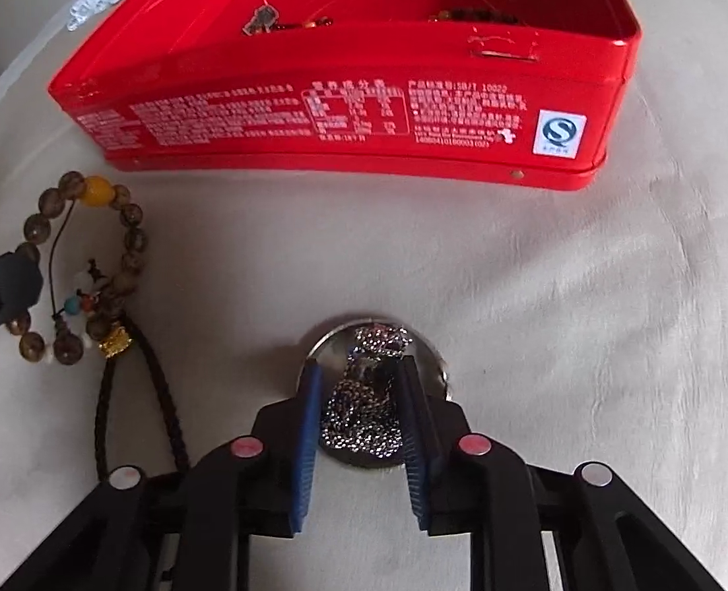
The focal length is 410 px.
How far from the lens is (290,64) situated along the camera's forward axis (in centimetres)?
10.7

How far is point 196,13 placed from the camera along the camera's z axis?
0.721 ft

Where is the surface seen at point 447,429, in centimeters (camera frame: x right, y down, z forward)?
(1.9, 3.1, 8.8)

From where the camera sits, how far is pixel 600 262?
0.399 ft

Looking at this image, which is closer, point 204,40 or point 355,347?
point 355,347

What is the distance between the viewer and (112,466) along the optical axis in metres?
0.128

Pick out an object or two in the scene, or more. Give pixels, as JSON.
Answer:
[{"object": "bracelet", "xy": [131, 239]}, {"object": "dark braided cord", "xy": [161, 398]}, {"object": "silver bangle", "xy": [332, 345]}, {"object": "glittering chain", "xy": [359, 417]}]

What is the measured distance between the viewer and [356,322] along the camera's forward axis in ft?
0.425

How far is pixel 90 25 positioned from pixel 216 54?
1.518 feet

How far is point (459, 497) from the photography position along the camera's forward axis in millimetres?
70

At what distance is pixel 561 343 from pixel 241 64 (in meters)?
0.134

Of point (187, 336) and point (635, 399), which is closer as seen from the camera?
point (635, 399)

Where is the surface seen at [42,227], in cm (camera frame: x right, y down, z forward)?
(-11.5, -2.2, 11.0)

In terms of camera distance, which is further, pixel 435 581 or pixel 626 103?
pixel 626 103

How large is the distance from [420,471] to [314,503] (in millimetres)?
54

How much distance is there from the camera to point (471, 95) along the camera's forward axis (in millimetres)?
105

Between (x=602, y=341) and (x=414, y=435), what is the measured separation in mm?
72

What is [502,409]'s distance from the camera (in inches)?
4.46
